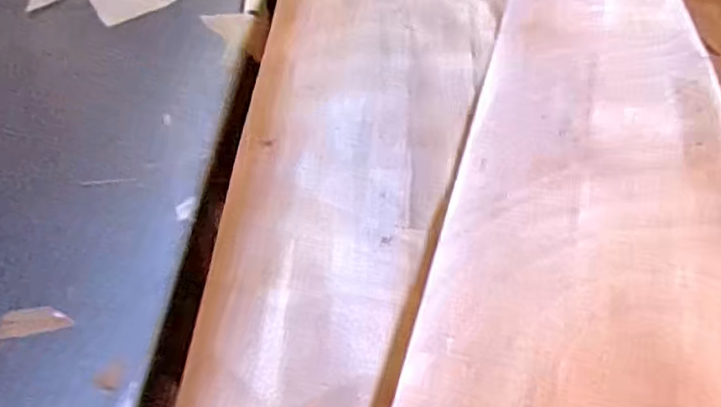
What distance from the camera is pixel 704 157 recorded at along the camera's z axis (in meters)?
0.70

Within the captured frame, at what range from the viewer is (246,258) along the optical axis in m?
0.72

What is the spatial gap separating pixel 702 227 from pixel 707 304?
99 millimetres

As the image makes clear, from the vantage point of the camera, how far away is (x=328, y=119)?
2.809ft

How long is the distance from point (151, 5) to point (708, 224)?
3.887 feet

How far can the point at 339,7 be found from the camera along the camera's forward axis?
3.526ft

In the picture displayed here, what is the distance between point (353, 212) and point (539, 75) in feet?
1.15

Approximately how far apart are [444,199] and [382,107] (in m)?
0.18

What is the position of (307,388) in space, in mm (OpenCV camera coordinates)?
(-58, 196, 635)

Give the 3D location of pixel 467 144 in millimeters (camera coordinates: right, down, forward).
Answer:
(144, -81, 818)

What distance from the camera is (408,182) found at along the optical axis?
2.581 feet

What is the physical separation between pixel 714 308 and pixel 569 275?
5.17 inches

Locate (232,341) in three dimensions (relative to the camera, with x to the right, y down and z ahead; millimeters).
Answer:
(-143, 154, 657)

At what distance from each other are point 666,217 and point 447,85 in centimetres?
35.5

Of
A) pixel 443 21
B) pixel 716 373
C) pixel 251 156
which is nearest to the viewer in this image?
pixel 716 373

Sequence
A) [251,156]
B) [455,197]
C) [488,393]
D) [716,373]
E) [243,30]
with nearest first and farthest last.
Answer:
[716,373]
[488,393]
[455,197]
[251,156]
[243,30]

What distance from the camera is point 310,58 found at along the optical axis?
3.163 feet

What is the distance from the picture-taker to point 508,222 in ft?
2.38

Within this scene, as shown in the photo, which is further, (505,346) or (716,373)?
(505,346)

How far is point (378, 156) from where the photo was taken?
0.81 meters

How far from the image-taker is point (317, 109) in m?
0.87

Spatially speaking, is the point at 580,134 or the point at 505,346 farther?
the point at 580,134

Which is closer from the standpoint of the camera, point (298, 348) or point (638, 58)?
point (298, 348)
